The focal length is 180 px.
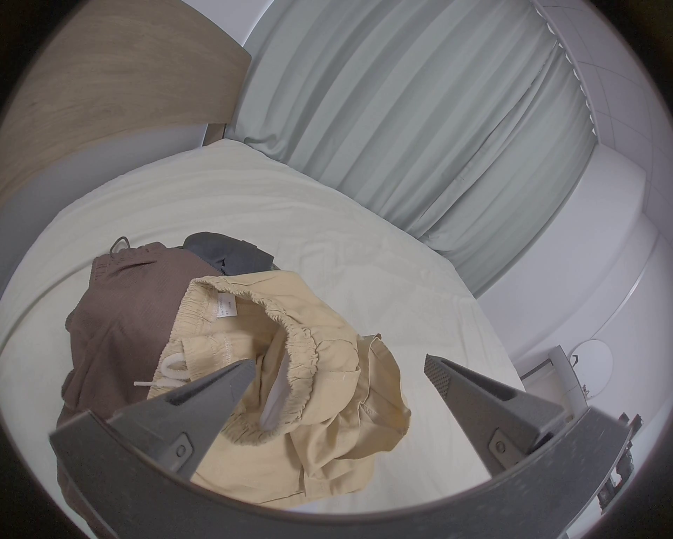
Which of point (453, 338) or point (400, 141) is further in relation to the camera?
point (400, 141)

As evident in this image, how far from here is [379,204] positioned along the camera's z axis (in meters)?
1.18

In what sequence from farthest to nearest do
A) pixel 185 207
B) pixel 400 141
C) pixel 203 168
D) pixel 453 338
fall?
1. pixel 400 141
2. pixel 453 338
3. pixel 203 168
4. pixel 185 207

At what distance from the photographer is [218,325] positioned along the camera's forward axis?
173 millimetres

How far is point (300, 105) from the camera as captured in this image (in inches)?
29.38

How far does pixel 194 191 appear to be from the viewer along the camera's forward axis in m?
0.36

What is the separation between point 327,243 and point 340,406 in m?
0.44

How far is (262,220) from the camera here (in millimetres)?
433

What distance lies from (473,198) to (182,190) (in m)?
1.64

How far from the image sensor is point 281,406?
106 mm

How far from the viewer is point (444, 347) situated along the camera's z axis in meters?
0.47

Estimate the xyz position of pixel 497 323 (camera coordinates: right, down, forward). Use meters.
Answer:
(1.775, 0.589, 1.548)

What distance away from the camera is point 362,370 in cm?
22.0

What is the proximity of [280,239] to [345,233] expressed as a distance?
0.29m

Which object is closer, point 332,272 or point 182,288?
point 182,288

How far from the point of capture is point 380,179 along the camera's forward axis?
3.482 feet

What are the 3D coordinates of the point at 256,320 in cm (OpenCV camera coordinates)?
(-8.9, 5.6, 18.8)

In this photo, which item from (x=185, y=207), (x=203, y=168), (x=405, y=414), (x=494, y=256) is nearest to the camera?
(x=405, y=414)

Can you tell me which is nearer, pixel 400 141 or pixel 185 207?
pixel 185 207

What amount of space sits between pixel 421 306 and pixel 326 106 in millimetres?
1059

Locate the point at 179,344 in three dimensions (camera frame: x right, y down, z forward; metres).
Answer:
(-0.136, 0.064, 0.120)

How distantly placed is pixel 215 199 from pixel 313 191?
51.9cm

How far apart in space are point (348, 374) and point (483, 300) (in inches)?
92.25
